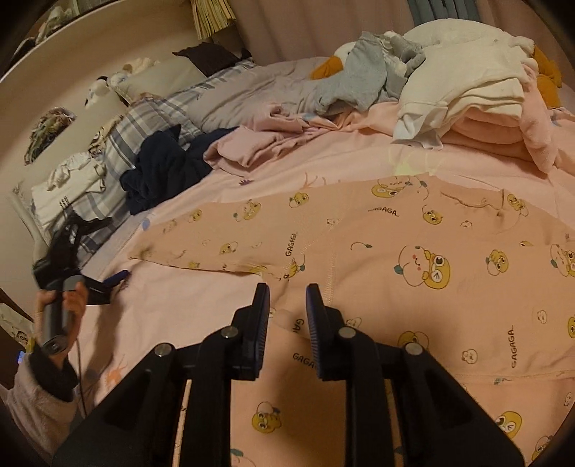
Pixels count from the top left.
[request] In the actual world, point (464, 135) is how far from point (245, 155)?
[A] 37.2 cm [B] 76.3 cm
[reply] A
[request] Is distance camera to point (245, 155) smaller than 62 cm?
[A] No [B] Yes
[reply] B
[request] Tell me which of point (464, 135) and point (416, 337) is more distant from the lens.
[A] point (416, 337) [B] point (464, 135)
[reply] B
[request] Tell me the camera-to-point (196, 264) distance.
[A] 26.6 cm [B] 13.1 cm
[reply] A
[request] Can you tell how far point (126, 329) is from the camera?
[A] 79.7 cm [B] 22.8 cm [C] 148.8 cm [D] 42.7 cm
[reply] B
